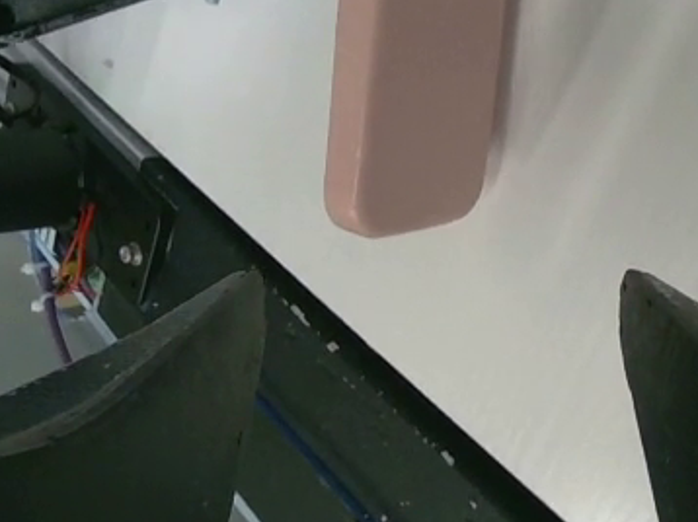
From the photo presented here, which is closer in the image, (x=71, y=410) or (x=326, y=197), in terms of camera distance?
(x=71, y=410)

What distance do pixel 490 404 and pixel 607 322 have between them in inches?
2.57

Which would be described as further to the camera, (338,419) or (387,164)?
(338,419)

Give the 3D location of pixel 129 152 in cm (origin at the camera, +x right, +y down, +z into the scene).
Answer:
(-12.7, -6.4, 46.2)

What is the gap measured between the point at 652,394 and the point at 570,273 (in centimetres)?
14.9

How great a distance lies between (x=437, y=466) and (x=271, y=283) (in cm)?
12.6

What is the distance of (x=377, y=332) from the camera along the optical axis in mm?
344

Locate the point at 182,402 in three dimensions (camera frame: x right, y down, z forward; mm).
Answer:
(-23, 19, 111)

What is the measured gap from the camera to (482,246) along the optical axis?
296 mm

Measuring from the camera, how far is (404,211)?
0.242 metres

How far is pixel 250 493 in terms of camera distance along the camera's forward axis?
0.424 m

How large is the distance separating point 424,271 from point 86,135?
26.3 cm

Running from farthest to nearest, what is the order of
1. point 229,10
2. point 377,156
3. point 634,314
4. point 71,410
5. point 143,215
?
point 143,215, point 229,10, point 377,156, point 634,314, point 71,410

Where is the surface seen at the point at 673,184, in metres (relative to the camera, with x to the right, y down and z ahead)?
(0.105, -0.025, 0.236)

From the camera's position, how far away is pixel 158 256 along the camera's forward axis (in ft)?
1.483

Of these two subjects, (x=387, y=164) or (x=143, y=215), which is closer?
(x=387, y=164)

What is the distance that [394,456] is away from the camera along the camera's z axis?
0.345 metres

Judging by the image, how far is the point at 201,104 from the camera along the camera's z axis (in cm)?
41.5

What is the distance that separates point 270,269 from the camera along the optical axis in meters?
0.394

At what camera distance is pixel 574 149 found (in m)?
0.260

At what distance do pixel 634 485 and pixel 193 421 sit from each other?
200 millimetres

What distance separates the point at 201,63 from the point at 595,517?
0.959 ft

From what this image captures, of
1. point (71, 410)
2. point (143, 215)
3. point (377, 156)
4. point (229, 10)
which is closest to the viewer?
point (71, 410)
